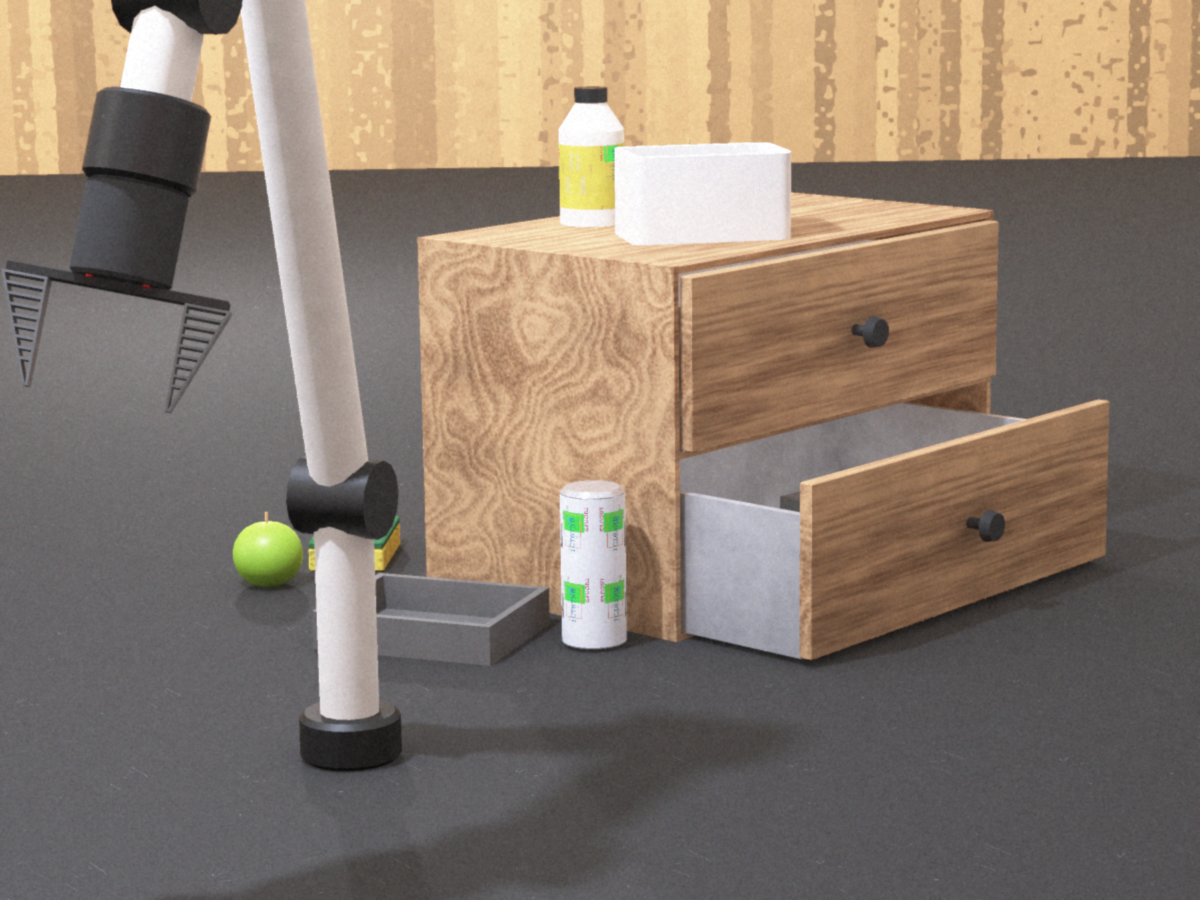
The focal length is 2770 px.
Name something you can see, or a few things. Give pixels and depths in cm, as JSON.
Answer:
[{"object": "tray", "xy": [456, 605], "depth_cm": 236.6}, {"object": "bottle", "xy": [589, 160], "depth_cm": 246.5}]

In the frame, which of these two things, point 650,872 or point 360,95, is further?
point 360,95

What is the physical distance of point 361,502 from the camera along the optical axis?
192.8 cm

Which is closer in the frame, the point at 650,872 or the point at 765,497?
the point at 650,872

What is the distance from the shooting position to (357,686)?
1973 mm

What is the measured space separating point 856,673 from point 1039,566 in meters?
0.317

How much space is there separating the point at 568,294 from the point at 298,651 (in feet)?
1.215

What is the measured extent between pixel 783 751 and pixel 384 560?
630 millimetres

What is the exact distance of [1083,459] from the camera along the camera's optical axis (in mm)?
2471

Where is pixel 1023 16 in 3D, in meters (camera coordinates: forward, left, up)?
(5.831, -0.892, 0.913)

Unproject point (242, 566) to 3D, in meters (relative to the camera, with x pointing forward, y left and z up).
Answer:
(2.458, 0.317, -0.103)

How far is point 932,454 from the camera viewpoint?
229.3 cm

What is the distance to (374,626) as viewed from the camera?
6.487 ft

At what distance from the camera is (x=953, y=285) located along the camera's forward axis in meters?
2.499

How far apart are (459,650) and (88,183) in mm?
693

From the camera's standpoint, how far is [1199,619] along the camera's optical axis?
7.659 ft

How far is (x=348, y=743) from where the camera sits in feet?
6.443
